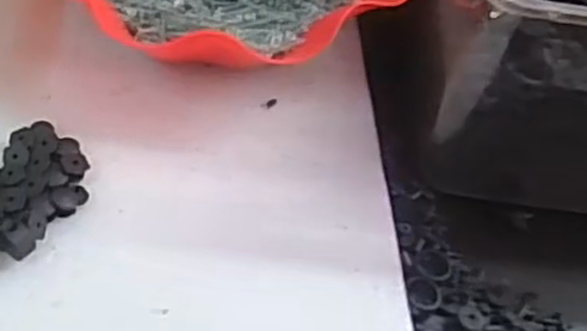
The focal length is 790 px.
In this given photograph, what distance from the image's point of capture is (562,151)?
417 millimetres

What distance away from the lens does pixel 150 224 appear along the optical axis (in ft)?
1.248

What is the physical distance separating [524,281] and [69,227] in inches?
8.68

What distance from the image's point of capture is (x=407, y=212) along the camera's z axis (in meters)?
0.423

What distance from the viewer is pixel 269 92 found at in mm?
451

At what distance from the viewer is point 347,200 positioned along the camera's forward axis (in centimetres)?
41.5

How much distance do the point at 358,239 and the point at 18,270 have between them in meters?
0.162

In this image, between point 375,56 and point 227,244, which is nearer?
point 227,244

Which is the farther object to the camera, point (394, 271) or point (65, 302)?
point (394, 271)

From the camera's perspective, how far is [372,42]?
49.9 centimetres

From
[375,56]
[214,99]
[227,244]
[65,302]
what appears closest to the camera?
[65,302]

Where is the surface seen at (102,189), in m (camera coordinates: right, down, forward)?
(-0.094, 0.012, 0.385)

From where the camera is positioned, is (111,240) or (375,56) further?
(375,56)

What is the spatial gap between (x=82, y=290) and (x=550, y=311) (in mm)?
218

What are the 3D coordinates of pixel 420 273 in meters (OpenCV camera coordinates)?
(0.058, 0.050, 0.398)

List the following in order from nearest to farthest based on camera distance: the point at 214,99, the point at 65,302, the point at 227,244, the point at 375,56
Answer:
the point at 65,302, the point at 227,244, the point at 214,99, the point at 375,56

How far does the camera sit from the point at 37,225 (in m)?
0.352

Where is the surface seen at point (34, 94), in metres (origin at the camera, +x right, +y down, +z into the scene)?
(-0.141, -0.038, 0.416)

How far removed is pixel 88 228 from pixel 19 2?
0.565ft

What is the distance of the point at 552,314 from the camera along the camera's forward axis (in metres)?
0.405

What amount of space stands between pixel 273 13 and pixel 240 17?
19 millimetres

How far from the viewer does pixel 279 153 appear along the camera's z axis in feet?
1.399
